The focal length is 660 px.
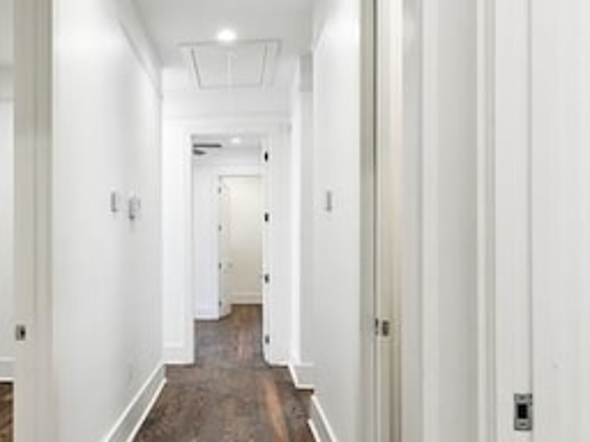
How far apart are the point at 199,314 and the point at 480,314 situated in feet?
27.9

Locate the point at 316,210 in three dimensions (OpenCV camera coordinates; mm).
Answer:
(103, -59, 4230)

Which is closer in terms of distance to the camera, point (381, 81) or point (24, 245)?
point (24, 245)

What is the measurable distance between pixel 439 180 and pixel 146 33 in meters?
3.50

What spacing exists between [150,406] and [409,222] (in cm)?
368

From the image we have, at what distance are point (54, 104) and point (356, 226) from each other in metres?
1.36

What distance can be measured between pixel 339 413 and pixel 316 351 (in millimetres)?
1028

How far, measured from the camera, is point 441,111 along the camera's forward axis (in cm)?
133

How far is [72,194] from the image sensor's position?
261 centimetres

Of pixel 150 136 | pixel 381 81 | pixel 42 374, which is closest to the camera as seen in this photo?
pixel 42 374

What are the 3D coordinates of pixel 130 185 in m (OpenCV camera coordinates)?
(-1.04, -0.22, 3.99)

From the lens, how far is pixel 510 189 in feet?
4.19

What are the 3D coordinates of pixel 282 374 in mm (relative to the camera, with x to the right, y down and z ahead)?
(-152, 1403, 6006)

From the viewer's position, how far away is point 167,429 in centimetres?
410

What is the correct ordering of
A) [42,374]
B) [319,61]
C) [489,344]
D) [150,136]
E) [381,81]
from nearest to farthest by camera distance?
[489,344] → [42,374] → [381,81] → [319,61] → [150,136]

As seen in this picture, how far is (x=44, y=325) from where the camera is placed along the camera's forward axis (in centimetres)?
225

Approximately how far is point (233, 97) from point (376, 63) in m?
3.66

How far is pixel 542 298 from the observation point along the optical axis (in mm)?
1280

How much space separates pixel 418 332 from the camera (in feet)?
4.39

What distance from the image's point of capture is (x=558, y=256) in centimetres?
130

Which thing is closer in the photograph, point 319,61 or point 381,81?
point 381,81

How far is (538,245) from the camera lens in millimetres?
1282
